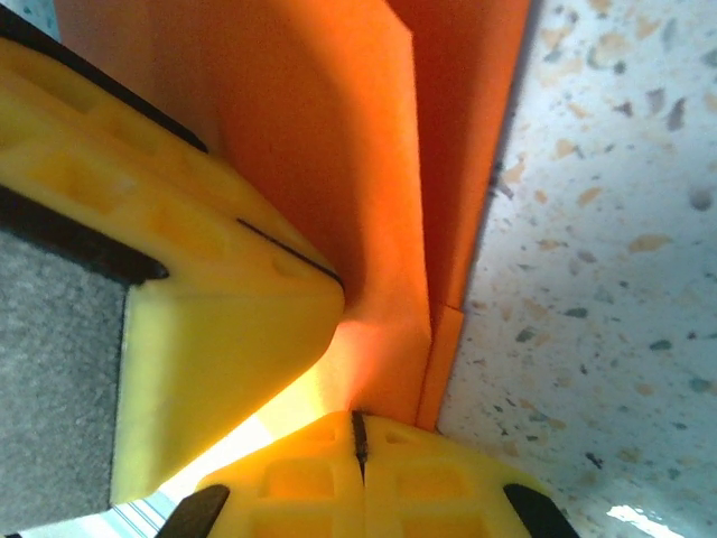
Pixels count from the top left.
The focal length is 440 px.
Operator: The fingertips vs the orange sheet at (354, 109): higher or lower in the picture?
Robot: The fingertips are lower in the picture.
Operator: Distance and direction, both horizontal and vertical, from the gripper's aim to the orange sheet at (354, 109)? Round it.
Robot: I'd say 0 cm to the left and 7 cm up.
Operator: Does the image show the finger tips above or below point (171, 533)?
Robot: The finger tips appear above point (171, 533) in the image.
